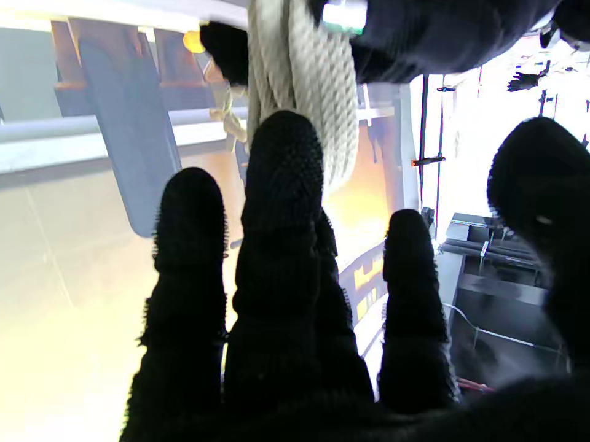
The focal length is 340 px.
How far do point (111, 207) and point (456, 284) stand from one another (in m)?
4.15

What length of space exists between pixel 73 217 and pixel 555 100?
148.41 inches

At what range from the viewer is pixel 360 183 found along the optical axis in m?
0.90

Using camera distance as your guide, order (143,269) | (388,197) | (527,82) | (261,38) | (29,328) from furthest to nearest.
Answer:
1. (527,82)
2. (388,197)
3. (143,269)
4. (29,328)
5. (261,38)

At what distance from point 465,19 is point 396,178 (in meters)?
1.00

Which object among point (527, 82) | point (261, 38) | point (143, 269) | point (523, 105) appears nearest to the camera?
point (261, 38)

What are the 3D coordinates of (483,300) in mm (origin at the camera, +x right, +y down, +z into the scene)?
(2136, 901, 3643)

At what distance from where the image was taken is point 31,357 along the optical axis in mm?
361

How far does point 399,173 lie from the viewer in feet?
3.60

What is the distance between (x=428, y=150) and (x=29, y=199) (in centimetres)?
119.2

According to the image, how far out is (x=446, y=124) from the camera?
6.609ft

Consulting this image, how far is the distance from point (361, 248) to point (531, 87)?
7.429 ft

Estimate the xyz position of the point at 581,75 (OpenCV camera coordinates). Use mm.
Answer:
(1801, -916, 1962)

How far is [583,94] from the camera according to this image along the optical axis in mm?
2025

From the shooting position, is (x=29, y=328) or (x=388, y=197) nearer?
(x=29, y=328)

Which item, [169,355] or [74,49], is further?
[74,49]

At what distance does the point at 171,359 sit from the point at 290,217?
0.05 meters

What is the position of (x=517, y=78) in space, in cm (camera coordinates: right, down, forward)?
(169.4, -108.2, 241.6)

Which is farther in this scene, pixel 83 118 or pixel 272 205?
pixel 83 118

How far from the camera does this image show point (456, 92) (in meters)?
2.16

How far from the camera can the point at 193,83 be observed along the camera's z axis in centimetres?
48.2

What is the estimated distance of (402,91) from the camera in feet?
3.49

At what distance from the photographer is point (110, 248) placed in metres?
0.41
